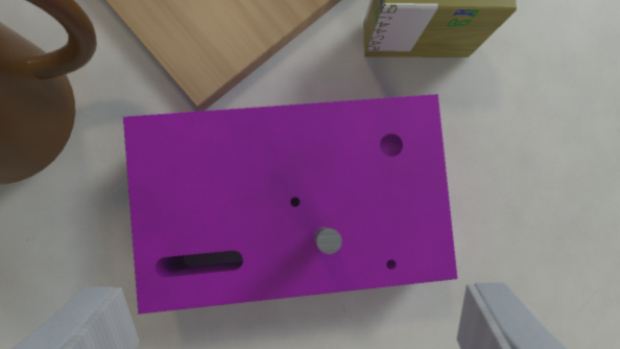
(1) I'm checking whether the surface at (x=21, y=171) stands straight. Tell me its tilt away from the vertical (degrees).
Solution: around 0°
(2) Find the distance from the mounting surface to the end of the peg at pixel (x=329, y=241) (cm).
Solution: around 3 cm
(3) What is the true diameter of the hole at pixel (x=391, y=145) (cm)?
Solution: around 1 cm
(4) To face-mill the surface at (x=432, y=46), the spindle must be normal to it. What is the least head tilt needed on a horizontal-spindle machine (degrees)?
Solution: around 0°
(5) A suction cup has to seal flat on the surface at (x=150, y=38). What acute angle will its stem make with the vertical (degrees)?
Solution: around 0°
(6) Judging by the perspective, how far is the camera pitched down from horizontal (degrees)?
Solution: around 82°
